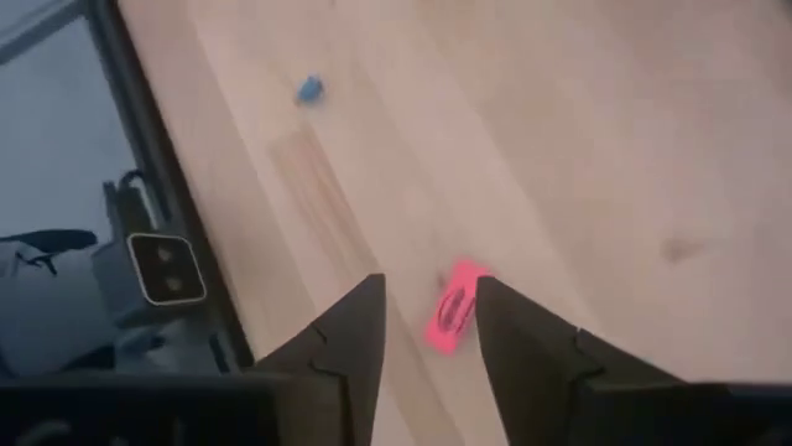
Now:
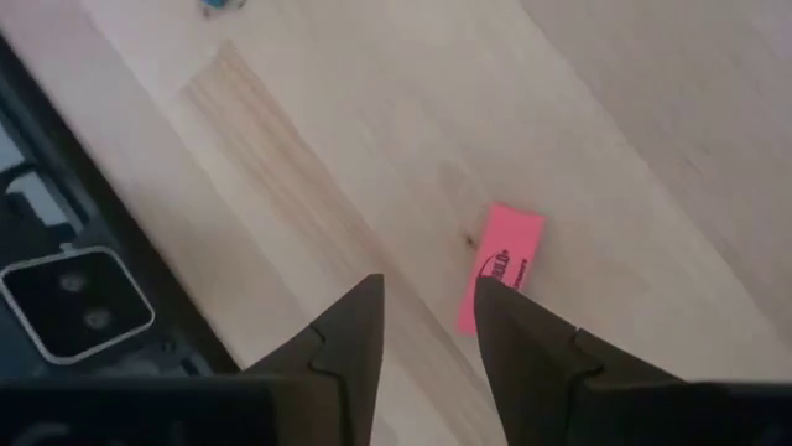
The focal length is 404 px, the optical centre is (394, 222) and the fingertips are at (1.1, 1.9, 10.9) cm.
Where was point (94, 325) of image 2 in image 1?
[172, 287]
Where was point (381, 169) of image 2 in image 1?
[390, 220]
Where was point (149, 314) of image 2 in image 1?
[202, 291]
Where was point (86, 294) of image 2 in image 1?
[170, 264]
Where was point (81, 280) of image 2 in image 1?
[168, 254]
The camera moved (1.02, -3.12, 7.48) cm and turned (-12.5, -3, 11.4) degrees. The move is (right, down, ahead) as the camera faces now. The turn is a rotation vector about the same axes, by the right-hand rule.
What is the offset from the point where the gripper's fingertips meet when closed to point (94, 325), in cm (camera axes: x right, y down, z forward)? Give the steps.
In image 1: (172, 287)
Lens distortion: small
With the camera's turn undone = (172, 287) rotated by (12.5, 3, -11.4) degrees = (211, 237)
Disparity in x = 211 − 94 = 117 px
Pixels from centre = 211 − 394 = -183 px
Depth = (focal length × move right − pixels from centre × move ahead) ÷ disparity = (404 × 1.02 − (-183) × 7.48) ÷ 117 = (412.08 − (-1368.84)) ÷ 117 = 1780.92 ÷ 117 = 15.2 cm
Right of the camera = (x − centre x) × depth ÷ focal length = (94 − 394) × 15.2 ÷ 404 = -11.3 cm
Down from the camera = (y − centre y) × depth ÷ focal length = (325 − 222) × 15.2 ÷ 404 = 3.9 cm
From the fingertips = (right, down, depth) − fingertips = (-11.3, 3.9, 15.2) − (1.1, 1.9, 10.9) = (-12.4, 2.0, 4.3) cm
Between the fingers? no
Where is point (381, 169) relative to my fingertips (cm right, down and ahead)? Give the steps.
In image 1: (390, 220)
Lens distortion: small
With the camera's turn undone = (390, 220) rotated by (12.5, 3, -11.4) degrees = (402, 130)
Disparity in y = 130 − 169 = -39 px
Pixels from centre = 130 − 222 = -92 px
Depth = (focal length × move down − pixels from centre × move ahead) ÷ disparity = (404 × (-3.12) − (-92) × 7.48) ÷ (-39) = (-1260.48 − (-688.16)) ÷ (-39) = -572.32 ÷ (-39) = 14.7 cm
Right of the camera = (x − centre x) × depth ÷ focal length = (381 − 394) × 14.7 ÷ 404 = -0.5 cm
Down from the camera = (y − centre y) × depth ÷ focal length = (169 − 222) × 14.7 ÷ 404 = -1.9 cm
From the fingertips = (right, down, depth) − fingertips = (-0.5, -1.9, 14.7) − (1.1, 1.9, 10.9) = (-1.6, -3.8, 3.8) cm
Between the fingers? no
